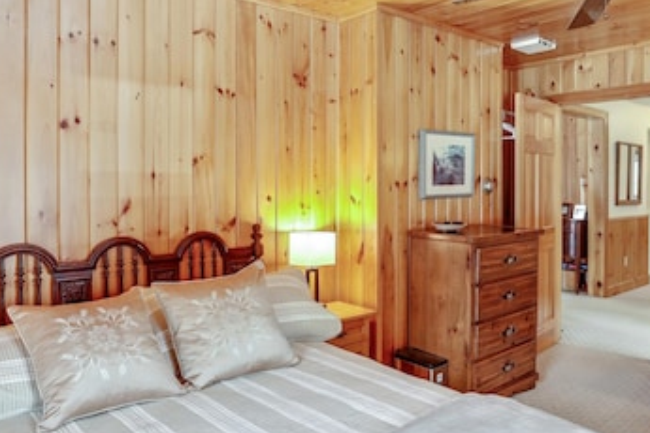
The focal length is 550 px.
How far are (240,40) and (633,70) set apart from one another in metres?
3.07

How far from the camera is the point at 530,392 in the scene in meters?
3.69

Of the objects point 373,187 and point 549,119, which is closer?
point 373,187

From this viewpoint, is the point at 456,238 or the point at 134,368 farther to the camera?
the point at 456,238

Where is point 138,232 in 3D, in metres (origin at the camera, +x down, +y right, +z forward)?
(0.08, -0.95, 2.86)

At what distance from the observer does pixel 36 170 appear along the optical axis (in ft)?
8.40

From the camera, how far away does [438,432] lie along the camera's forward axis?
162cm

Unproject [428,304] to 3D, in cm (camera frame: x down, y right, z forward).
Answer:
(55, 67, 349)

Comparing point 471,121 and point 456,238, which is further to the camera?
point 471,121

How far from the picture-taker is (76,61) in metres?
2.64

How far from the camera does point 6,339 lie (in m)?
2.08

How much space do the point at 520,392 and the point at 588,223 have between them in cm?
370

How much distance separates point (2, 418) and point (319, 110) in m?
2.36

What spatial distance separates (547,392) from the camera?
371 centimetres

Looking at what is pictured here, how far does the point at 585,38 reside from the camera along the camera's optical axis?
157 inches

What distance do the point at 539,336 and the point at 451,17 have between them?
271cm

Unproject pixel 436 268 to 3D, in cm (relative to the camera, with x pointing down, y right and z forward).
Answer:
(32, 70, 343)

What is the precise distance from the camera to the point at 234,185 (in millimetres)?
3175

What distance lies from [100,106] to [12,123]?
391mm

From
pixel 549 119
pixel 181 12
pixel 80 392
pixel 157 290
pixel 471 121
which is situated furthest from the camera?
pixel 549 119

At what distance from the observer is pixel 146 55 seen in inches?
112

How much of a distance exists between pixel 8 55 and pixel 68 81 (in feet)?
0.86

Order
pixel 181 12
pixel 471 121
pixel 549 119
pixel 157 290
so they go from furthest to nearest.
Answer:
1. pixel 549 119
2. pixel 471 121
3. pixel 181 12
4. pixel 157 290
